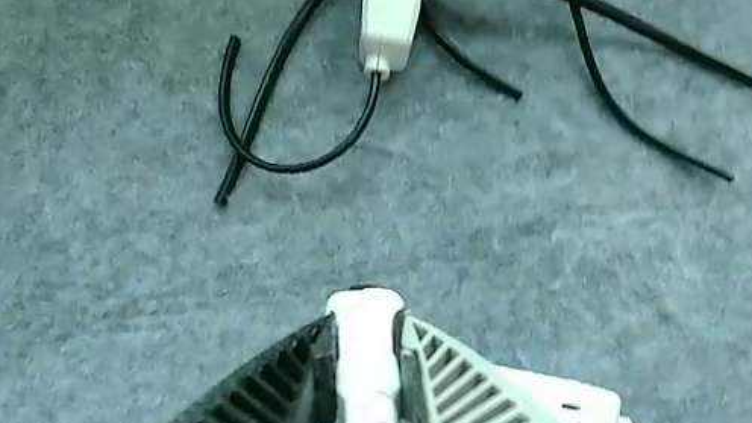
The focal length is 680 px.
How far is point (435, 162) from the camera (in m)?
0.266
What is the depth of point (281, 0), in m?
0.279
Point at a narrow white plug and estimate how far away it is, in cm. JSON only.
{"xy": [364, 314], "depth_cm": 13.7}
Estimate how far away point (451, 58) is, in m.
0.275
